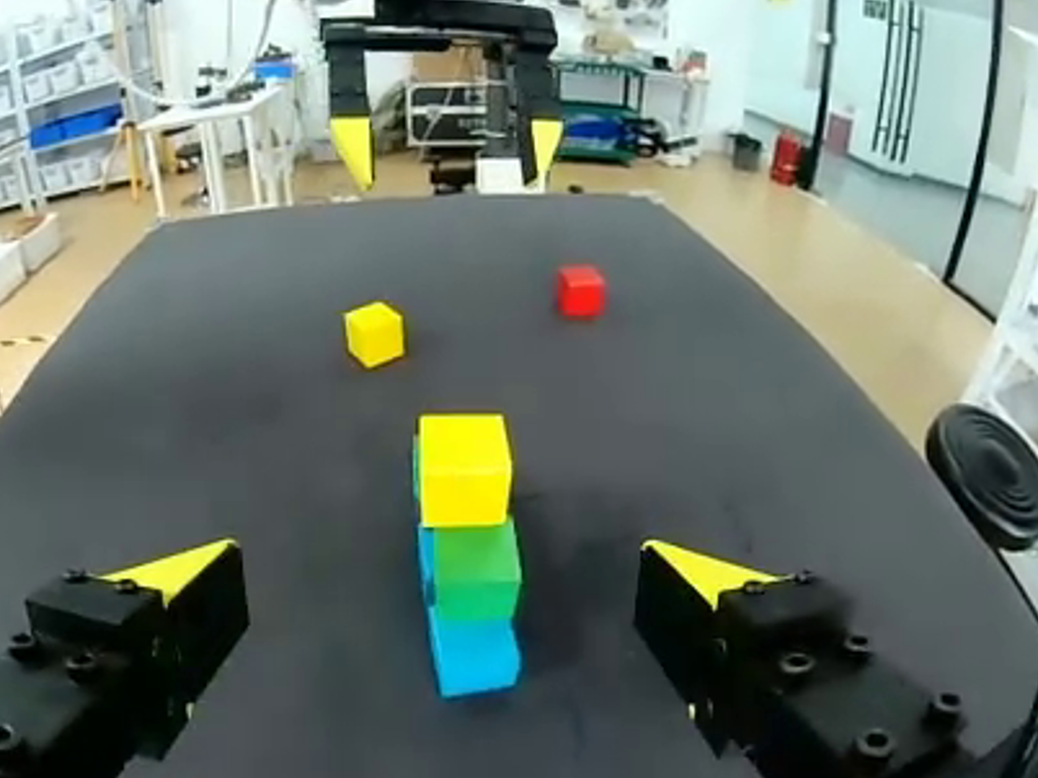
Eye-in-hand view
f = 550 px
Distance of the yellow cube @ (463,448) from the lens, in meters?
~0.184 m.
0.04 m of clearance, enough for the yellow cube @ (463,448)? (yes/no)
Yes.
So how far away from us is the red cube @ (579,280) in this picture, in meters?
~0.426 m.
